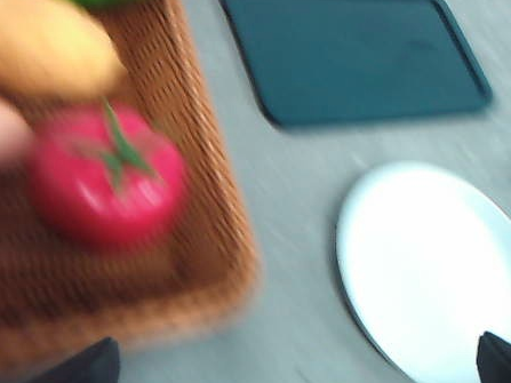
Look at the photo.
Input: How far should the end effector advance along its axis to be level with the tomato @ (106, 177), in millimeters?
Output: 156
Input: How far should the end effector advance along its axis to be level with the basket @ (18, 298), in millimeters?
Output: 158
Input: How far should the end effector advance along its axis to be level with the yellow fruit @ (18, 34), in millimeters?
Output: 214
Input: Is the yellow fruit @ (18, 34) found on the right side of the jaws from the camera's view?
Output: No.
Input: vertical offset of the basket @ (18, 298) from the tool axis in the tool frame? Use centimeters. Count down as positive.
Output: 7.2
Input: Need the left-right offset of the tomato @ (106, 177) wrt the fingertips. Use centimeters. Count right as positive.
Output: -10.1
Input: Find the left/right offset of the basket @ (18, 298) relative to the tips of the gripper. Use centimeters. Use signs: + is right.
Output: -16.1
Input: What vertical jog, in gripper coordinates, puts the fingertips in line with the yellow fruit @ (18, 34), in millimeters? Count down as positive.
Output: -68
